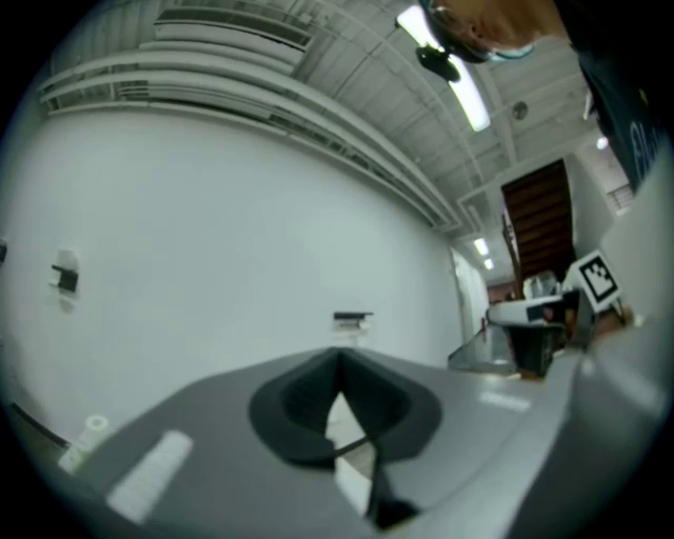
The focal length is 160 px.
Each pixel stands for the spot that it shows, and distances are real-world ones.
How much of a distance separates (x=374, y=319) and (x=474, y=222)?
11.176ft

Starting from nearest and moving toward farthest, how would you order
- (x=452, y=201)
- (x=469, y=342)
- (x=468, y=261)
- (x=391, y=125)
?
(x=391, y=125) < (x=452, y=201) < (x=469, y=342) < (x=468, y=261)

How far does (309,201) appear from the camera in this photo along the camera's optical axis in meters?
1.14

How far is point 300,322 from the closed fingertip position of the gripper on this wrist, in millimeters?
837

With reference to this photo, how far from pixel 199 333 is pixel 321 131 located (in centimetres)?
175.2

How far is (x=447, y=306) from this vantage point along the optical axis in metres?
2.30

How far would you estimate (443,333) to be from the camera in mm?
2019

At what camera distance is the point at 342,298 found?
3.591ft

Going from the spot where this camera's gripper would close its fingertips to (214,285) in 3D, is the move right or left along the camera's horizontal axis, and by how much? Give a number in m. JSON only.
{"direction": "left", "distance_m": 0.614}

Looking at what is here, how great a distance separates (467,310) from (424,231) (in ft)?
7.53

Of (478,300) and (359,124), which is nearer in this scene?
(359,124)

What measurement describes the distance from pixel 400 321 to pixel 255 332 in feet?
4.10

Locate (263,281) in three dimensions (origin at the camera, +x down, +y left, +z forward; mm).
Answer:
(66, 405, 812)

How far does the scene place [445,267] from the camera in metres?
2.71

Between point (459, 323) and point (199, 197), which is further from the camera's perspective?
point (459, 323)

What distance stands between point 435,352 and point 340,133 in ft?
8.69

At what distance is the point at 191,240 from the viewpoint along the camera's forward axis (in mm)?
630

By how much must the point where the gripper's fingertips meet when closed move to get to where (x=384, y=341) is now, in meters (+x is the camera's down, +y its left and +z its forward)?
(0.549, -0.378, 1.118)

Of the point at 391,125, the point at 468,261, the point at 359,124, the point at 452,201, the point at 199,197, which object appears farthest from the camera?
the point at 468,261

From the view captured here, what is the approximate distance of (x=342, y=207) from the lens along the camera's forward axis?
1.35 meters

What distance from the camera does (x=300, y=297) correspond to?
91.6 centimetres

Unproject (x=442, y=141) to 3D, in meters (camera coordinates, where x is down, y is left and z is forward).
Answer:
(-1.548, -1.258, 1.398)

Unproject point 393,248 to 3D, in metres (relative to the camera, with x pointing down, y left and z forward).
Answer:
(-0.223, -0.593, 1.661)

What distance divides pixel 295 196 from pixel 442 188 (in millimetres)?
2444

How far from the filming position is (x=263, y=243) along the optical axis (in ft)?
2.84

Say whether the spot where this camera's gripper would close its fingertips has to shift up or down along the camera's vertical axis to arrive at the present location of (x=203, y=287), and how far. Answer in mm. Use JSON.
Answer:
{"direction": "down", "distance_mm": 35}

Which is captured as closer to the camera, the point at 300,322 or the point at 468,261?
the point at 300,322
